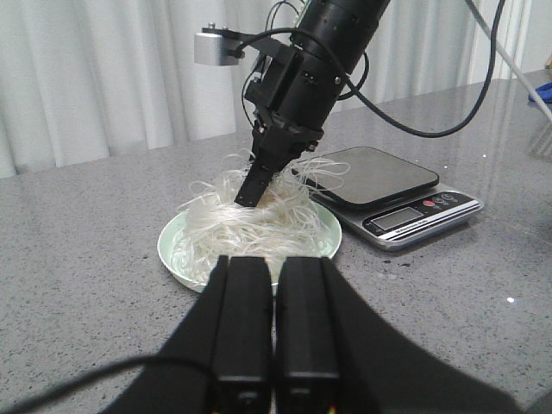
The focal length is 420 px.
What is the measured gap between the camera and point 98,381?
0.927 feet

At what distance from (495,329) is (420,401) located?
30.6cm

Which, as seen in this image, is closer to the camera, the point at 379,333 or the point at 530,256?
the point at 379,333

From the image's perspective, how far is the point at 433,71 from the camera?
1.049 meters

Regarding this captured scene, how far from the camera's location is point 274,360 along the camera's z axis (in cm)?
8.0

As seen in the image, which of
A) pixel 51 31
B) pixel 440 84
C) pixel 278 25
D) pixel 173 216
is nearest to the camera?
pixel 173 216

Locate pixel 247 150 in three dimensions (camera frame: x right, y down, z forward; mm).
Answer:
(-51, -64, 720)

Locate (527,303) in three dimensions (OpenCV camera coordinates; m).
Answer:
(0.202, 0.093, 0.344)

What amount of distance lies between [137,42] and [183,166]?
21.1cm

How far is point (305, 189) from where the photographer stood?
42.4 centimetres

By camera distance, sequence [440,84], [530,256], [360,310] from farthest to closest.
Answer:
1. [440,84]
2. [530,256]
3. [360,310]

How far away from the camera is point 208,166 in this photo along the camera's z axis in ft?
2.170

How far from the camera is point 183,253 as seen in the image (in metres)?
0.396

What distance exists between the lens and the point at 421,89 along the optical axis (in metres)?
1.039

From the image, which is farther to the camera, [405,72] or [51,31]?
[405,72]

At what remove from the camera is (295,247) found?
14.70 inches

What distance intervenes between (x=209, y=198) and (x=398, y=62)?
74.8 cm

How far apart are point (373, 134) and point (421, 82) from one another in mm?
352

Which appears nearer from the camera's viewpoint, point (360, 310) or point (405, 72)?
point (360, 310)

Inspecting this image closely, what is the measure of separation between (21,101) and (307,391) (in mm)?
704

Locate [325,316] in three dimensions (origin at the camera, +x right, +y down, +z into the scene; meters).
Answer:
(0.010, 0.028, 0.091)

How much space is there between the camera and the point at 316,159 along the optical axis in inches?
21.57
